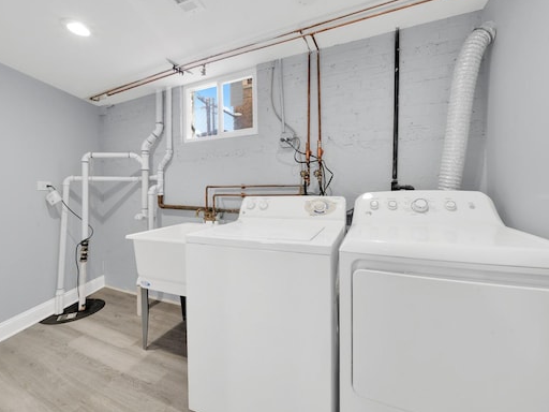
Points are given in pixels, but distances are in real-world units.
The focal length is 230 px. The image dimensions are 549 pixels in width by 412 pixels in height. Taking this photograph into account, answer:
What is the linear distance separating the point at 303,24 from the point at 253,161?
1097mm

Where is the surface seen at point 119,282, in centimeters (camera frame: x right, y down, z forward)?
(-198, 96, 277)

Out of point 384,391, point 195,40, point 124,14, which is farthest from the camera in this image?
point 195,40

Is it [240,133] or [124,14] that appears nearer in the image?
[124,14]

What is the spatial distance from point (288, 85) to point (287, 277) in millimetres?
1676

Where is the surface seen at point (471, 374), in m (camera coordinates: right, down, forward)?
(0.62, 0.54, 0.81)

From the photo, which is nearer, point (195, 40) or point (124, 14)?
point (124, 14)

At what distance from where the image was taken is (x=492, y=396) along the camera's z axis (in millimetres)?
795

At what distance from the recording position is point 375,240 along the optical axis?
898 mm

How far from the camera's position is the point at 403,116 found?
1.69m

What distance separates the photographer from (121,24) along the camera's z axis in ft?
4.83

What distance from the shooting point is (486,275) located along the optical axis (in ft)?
2.56

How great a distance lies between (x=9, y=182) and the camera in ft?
6.16

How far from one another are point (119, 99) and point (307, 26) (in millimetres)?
2359

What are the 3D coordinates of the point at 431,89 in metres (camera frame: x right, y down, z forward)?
(1.07, -0.81, 1.64)

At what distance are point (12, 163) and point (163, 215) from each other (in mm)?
1383

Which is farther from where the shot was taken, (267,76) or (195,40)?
(267,76)

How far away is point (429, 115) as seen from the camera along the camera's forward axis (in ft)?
5.42

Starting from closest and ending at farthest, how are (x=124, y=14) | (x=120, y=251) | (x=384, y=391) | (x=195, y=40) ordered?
(x=384, y=391), (x=124, y=14), (x=195, y=40), (x=120, y=251)

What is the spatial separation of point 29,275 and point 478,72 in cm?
403

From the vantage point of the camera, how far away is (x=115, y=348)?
69.6 inches

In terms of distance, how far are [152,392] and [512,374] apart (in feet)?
5.67

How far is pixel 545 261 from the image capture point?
0.73 meters
